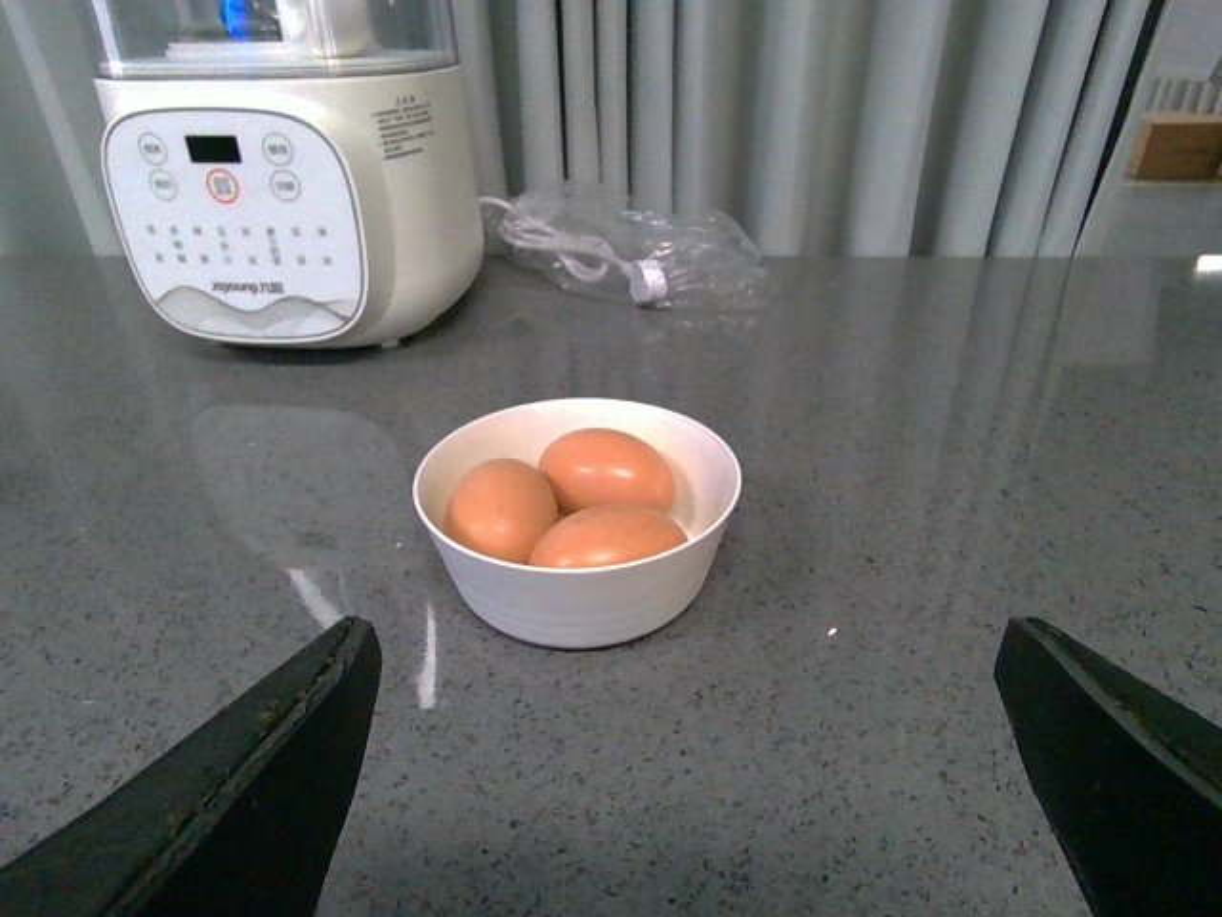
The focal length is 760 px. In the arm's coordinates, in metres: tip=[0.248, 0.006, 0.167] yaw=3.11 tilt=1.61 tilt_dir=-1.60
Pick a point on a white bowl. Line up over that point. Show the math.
White bowl: at (573, 593)
Spot straight below the gripper: below the image
Gap right in the image ≈ -0.022 m
Gap up in the image ≈ 0.109 m
Image right, in the arm's axes = (cos(yaw), sin(yaw)) = (cos(3.11), sin(3.11)) = (-1.000, 0.032)
Image up, in the arm's axes = (-sin(yaw), cos(yaw)) = (-0.032, -1.000)
Move = gap right × image right + gap up × image up = -0.022 × (-1.000, 0.032) + 0.109 × (-0.032, -1.000) = (0.019, -0.110) m
New position = tip + move = (0.248, 0.006) + (0.019, -0.110) = (0.267, -0.104) m
Distance to move = √(0.019² + (-0.110)²) = 0.112 m
Lined up to begin with (within 0.02 m)? 0.112 ≥ 0.02, so no
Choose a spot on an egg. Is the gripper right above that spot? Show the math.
Egg: at (610, 470)
Spot straight below the gripper: below the image
Gap right in the image ≈ -0.012 m
Gap up in the image ≈ 0.179 m
Image right, in the arm's axes = (cos(yaw), sin(yaw)) = (cos(3.11), sin(3.11)) = (-1.000, 0.032)
Image up, in the arm's axes = (-sin(yaw), cos(yaw)) = (-0.032, -1.000)
Move = gap right × image right + gap up × image up = -0.012 × (-1.000, 0.032) + 0.179 × (-0.032, -1.000) = (0.006, -0.179) m
New position = tip + move = (0.248, 0.006) + (0.006, -0.179) = (0.254, -0.173) m
Distance to move = √(0.006² + (-0.179)²) = 0.179 m
Lined up (within 0.02 m)? 0.179 ≥ 0.02, so no
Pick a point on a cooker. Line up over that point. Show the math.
Cooker: at (287, 191)
Spot straight below the gripper: below the image
Gap right in the image ≈ -0.186 m
Gap up in the image ≈ 0.355 m
Image right, in the arm's axes = (cos(yaw), sin(yaw)) = (cos(3.11), sin(3.11)) = (-1.000, 0.032)
Image up, in the arm's axes = (-sin(yaw), cos(yaw)) = (-0.032, -1.000)
Move = gap right × image right + gap up × image up = -0.186 × (-1.000, 0.032) + 0.355 × (-0.032, -1.000) = (0.175, -0.361) m
New position = tip + move = (0.248, 0.006) + (0.175, -0.361) = (0.423, -0.355) m
Distance to move = √(0.175² + (-0.361)²) = 0.401 m
Lined up to begin with (within 0.02 m)? 0.401 ≥ 0.02, so no
